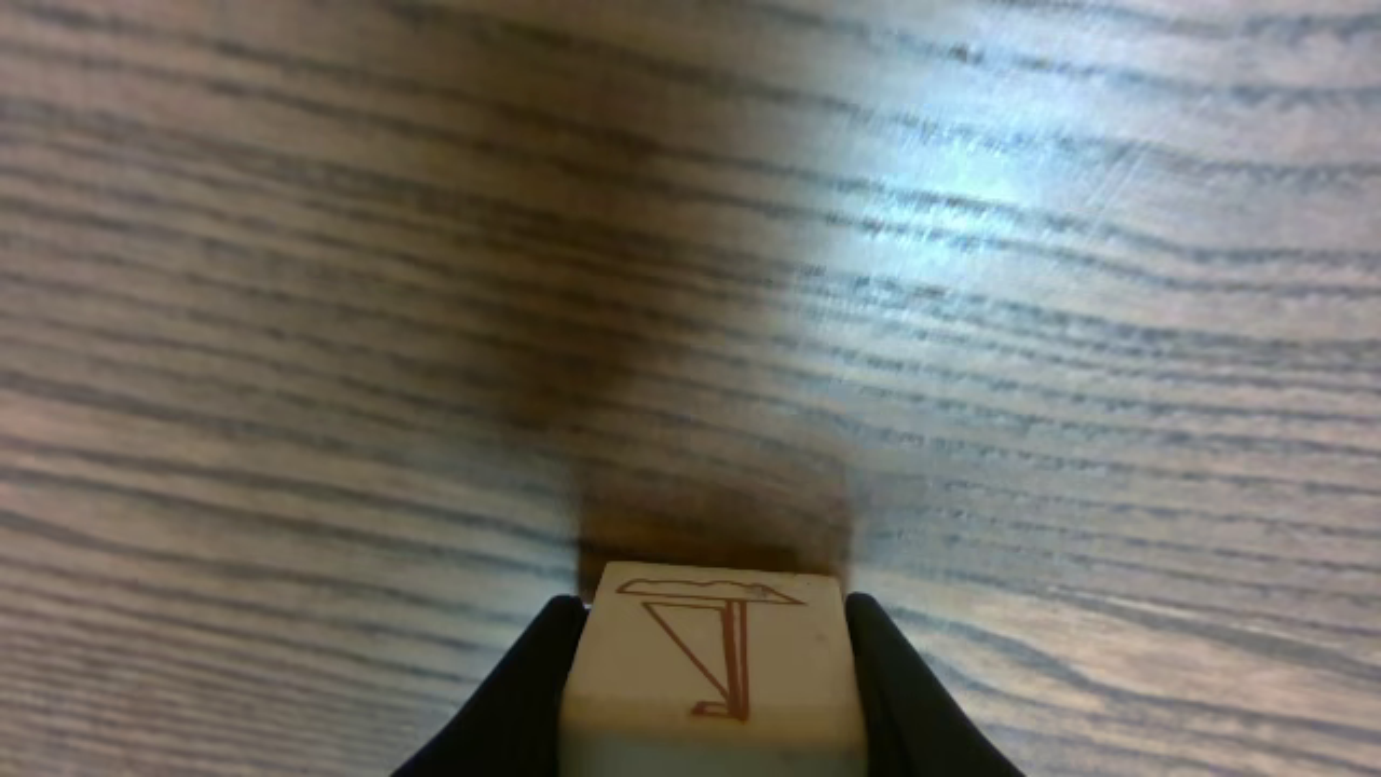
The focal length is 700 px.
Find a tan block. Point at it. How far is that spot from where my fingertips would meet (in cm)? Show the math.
Where the fingertips would meet: at (685, 638), depth ≈ 9.5 cm
Tan block: at (713, 691), depth ≈ 7.2 cm
Forward = object depth - fingertip depth = 7.2 - 9.5 = -2.3 cm
Right of the fingertips ≈ 0.3 cm
Down from the fingertips ≈ -0.2 cm
Straight-line distance = sqrt(forward^2 + right^2 + down^2) = sqrt((-2.3)^2 + 0.3^2 + (-0.2)^2) = 2.3 cm
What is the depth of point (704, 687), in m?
0.073
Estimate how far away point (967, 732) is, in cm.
6.1
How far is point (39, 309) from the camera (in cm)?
9.5
